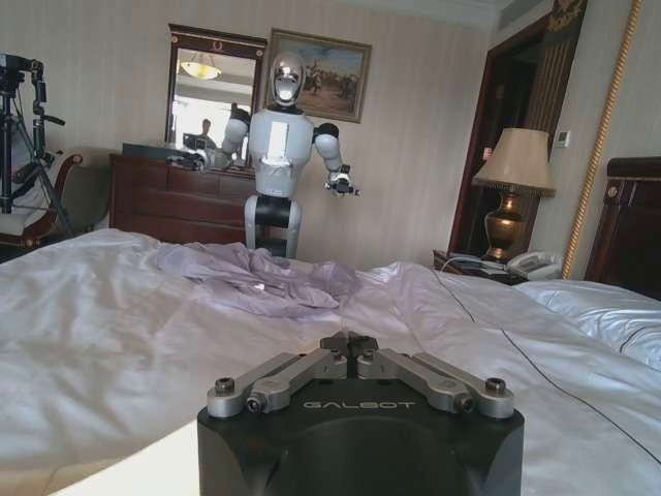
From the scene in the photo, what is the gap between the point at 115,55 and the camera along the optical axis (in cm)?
312.2

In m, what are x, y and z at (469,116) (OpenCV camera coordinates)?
(1.201, -1.123, 3.380)

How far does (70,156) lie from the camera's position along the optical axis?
2.531m

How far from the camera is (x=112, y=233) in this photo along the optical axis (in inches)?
57.63

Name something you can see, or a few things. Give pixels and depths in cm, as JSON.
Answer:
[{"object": "shirt", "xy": [253, 282], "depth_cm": 106.0}]

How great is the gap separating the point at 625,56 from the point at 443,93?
1.613 metres

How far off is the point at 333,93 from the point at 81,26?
6.538 ft

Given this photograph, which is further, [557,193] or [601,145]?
[557,193]

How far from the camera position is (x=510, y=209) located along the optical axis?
2209 mm

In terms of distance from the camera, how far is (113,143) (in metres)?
3.245

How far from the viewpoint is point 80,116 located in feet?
10.468

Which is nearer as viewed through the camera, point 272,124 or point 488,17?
point 272,124

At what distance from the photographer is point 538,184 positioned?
2055 millimetres

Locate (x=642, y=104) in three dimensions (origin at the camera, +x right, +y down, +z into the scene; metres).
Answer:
(1.342, -0.616, 1.703)

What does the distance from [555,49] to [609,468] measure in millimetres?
2557

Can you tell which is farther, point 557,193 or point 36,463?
point 557,193

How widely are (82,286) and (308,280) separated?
0.556m

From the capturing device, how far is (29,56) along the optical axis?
3.103 meters
